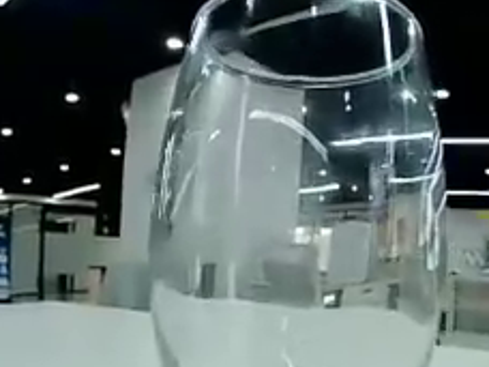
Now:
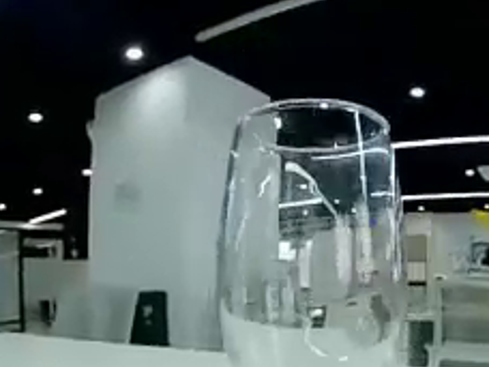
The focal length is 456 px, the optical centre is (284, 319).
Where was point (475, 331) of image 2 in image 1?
[483, 323]
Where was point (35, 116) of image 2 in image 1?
[71, 97]
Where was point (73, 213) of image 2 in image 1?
[107, 190]
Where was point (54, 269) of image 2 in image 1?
[79, 244]
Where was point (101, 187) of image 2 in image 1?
[134, 166]
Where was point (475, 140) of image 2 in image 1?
out of view
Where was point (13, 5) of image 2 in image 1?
out of view
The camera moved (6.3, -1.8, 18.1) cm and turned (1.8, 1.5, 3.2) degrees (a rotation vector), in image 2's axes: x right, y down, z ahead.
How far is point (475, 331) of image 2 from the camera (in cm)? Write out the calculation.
Same point in image 1: (483, 323)
Lens distortion: too large to triangulate
Estimated depth ≈ 183.6 cm
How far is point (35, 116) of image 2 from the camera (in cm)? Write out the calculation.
Same point in image 1: (71, 97)
Lens distortion: too large to triangulate
Estimated depth ≈ 353.4 cm
